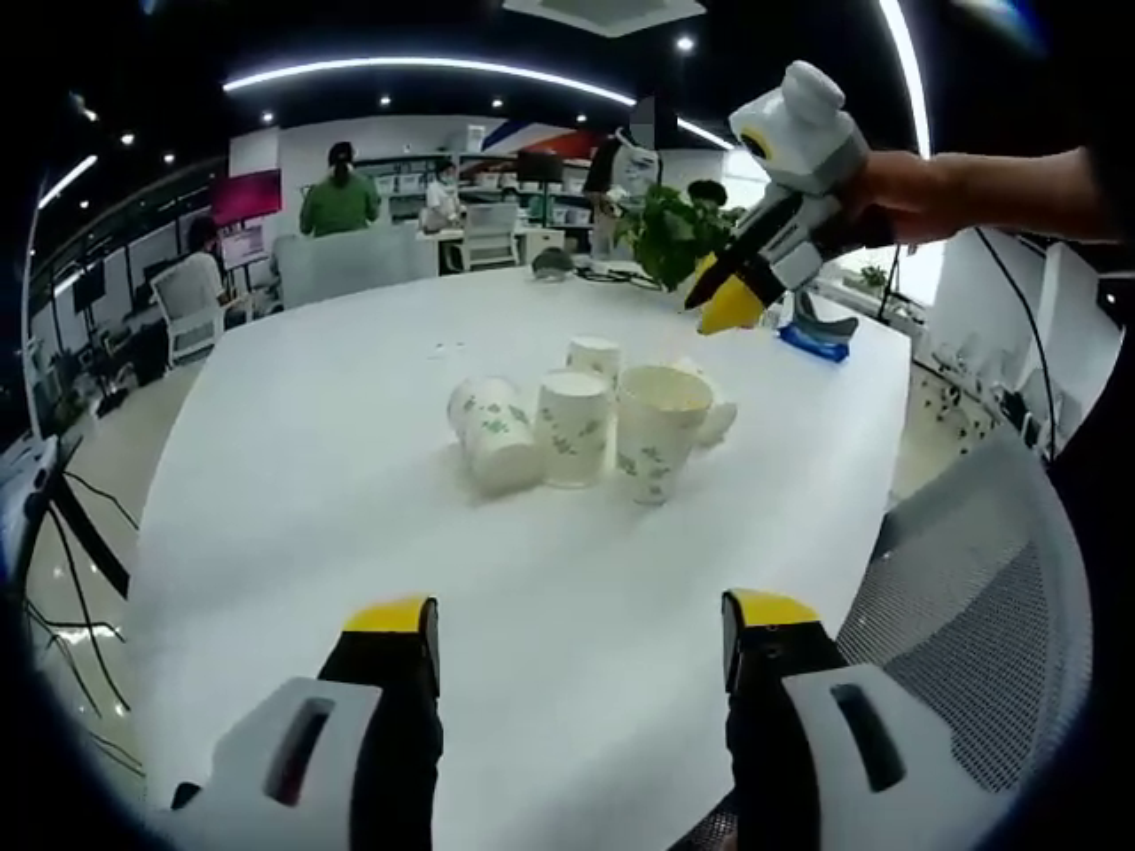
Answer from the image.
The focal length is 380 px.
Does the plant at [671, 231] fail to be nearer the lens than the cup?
Yes.
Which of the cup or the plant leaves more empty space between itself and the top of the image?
The cup.
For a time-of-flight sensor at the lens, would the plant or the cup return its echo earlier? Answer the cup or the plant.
The cup.
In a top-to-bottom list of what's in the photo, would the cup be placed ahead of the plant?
No.
